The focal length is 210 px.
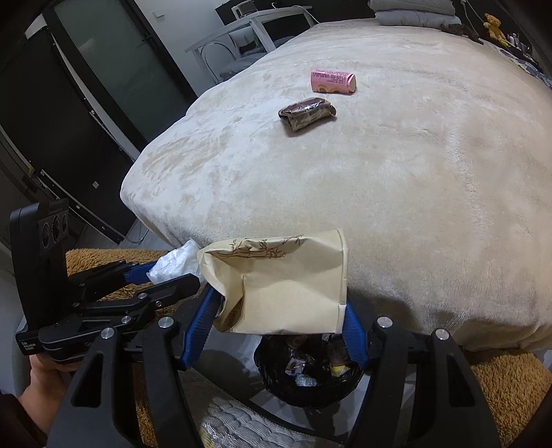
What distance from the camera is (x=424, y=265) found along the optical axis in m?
0.115

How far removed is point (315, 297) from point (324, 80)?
28.4 cm

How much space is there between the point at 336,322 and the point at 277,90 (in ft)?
1.176

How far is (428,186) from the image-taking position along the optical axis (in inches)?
5.21

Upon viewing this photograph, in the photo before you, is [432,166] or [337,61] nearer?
[432,166]

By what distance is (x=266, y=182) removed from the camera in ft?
0.644

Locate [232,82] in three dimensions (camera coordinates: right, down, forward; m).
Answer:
(-0.094, -0.332, 0.392)

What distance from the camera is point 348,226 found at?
149 millimetres

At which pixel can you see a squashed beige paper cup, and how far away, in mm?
(286, 279), 109 mm

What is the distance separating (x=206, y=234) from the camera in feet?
0.691

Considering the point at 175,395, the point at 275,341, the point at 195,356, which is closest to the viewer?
the point at 175,395

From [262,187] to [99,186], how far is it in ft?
4.190

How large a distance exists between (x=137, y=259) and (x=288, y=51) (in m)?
0.733

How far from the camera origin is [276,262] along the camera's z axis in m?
0.109

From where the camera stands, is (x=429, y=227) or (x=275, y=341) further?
(x=275, y=341)

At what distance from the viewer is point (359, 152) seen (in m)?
0.175

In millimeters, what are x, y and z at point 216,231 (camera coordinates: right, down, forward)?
(-57, 2, 204)

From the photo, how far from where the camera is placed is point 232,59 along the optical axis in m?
1.290
